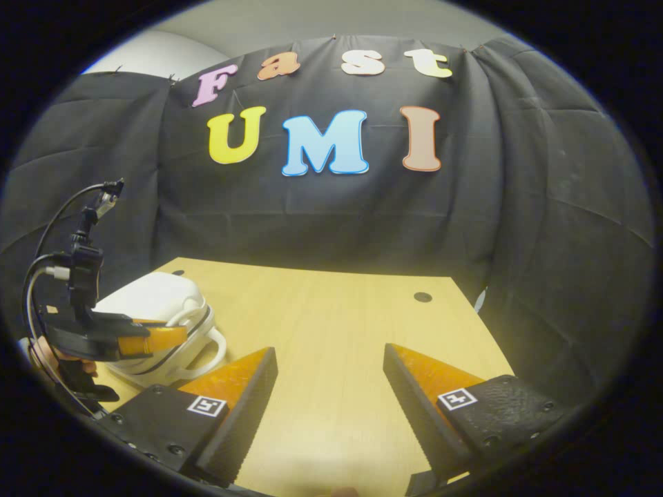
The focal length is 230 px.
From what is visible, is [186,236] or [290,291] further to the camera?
[186,236]

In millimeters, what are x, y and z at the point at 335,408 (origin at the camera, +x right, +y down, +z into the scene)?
(8, 285, 259)

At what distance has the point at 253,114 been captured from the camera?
0.784 m

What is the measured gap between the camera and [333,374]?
335 millimetres

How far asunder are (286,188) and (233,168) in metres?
0.297

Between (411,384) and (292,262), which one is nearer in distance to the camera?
(411,384)

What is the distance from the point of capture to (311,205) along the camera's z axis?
84.3 centimetres

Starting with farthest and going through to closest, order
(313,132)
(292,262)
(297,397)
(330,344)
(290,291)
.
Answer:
(292,262) > (313,132) > (290,291) > (330,344) > (297,397)

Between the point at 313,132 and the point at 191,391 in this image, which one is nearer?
the point at 191,391

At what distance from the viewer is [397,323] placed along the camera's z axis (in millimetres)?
476

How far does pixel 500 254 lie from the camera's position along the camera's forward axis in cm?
66.0

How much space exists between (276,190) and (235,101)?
2.018 feet

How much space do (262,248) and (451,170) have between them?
857mm

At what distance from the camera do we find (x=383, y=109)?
26.77 inches

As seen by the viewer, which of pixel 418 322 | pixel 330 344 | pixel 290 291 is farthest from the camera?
pixel 290 291

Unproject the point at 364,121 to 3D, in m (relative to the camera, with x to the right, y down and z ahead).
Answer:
(0.128, -0.552, 0.712)

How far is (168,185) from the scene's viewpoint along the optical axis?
940mm

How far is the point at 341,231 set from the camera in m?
0.847

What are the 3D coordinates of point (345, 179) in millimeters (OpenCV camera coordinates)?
(54, -295, 791)

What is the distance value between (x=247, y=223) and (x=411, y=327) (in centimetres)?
79.5

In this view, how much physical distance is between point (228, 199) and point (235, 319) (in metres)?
0.666

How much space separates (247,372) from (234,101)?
121.1 centimetres

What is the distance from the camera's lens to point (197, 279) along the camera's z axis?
0.659 m
